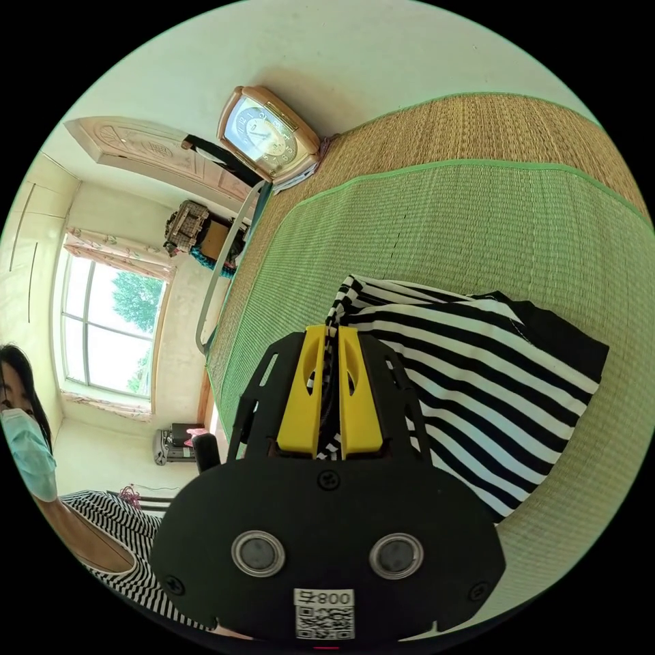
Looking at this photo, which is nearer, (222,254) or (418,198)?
(418,198)

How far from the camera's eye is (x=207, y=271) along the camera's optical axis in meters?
2.229

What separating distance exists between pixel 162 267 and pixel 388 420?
9.429ft

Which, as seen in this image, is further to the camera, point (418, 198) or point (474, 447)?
point (418, 198)

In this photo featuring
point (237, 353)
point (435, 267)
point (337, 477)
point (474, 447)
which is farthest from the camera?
point (237, 353)

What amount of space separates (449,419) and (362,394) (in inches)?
4.06

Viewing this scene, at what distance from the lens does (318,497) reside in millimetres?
39

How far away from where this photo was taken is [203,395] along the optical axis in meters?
2.814

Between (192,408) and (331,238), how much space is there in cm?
385.1

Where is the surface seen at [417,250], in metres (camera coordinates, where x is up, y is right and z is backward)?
(0.090, 0.098, -0.186)

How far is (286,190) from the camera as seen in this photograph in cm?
56.6

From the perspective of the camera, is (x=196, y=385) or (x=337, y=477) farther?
(x=196, y=385)

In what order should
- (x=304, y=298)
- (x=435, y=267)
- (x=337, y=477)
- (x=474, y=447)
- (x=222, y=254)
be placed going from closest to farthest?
(x=337, y=477) < (x=474, y=447) < (x=435, y=267) < (x=304, y=298) < (x=222, y=254)

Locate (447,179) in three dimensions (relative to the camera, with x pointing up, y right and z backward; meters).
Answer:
(0.187, 0.146, -0.163)

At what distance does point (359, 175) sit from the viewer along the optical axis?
288 millimetres

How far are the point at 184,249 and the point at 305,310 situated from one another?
196.7cm

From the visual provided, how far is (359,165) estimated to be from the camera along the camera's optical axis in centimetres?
29.5

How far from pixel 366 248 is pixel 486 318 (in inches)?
7.14

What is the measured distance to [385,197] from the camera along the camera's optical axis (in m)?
0.233

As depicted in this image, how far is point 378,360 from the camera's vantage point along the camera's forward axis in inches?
3.60

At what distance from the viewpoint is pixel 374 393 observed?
0.249ft

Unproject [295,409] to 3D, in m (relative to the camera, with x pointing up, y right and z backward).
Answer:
(-0.030, -0.013, -0.070)

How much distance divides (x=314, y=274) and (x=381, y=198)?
16.5 centimetres
